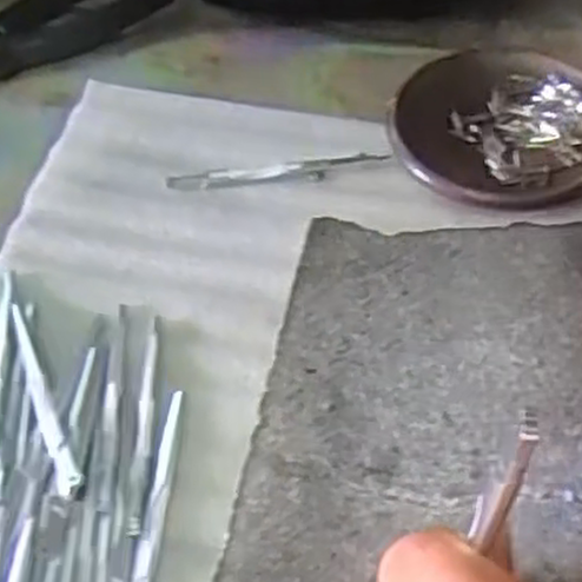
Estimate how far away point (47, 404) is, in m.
0.363
